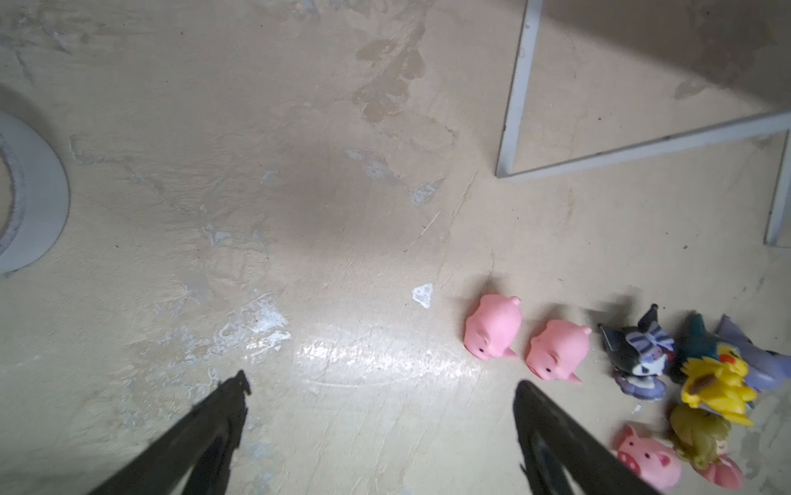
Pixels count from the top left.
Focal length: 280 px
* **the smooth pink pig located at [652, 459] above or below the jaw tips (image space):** below
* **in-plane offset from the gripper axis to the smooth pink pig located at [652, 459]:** 22 centimetres right, then 16 centimetres down
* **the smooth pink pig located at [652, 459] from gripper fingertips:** 28 centimetres
